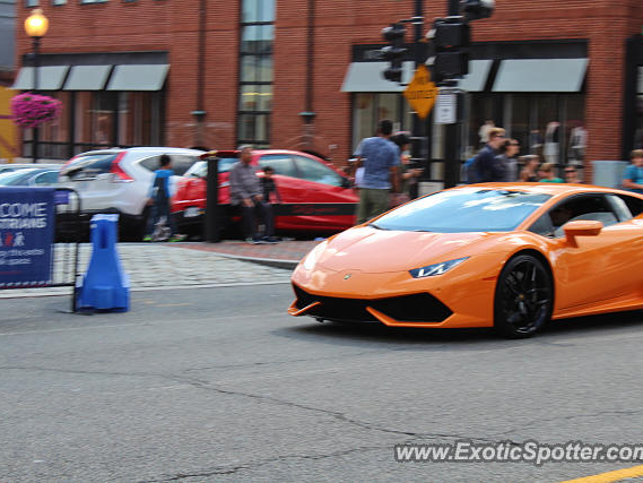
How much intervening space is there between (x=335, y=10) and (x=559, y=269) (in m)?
22.3

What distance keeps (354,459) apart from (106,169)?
44.8 feet

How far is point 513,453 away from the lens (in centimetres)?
500

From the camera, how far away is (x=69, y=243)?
35.0ft

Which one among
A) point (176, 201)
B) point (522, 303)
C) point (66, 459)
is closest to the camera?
point (66, 459)

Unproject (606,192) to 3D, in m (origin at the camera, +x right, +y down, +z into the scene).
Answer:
(2.53, -0.43, 9.62)

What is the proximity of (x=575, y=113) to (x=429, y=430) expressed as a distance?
20.8 meters

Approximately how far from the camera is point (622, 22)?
24.3 meters

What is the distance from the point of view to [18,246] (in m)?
10.2

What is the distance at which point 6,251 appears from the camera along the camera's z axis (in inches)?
396

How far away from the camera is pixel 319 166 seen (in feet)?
59.8

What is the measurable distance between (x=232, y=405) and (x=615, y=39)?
20.3 m

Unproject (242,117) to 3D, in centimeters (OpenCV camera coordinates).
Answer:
(-240, -377, 3263)

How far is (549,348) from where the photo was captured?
797 cm

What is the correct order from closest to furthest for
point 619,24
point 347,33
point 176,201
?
point 176,201 < point 619,24 < point 347,33

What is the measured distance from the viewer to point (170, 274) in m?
13.5

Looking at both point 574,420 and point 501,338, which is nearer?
point 574,420

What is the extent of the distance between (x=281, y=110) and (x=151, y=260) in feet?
56.3

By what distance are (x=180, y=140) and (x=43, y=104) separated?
15.6 ft

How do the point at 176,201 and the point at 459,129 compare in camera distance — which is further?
the point at 459,129

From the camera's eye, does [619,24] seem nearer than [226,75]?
Yes

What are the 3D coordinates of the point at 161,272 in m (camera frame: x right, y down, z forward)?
(-2.03, 0.39, 13.63)

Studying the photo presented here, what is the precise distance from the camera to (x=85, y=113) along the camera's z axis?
38197 mm
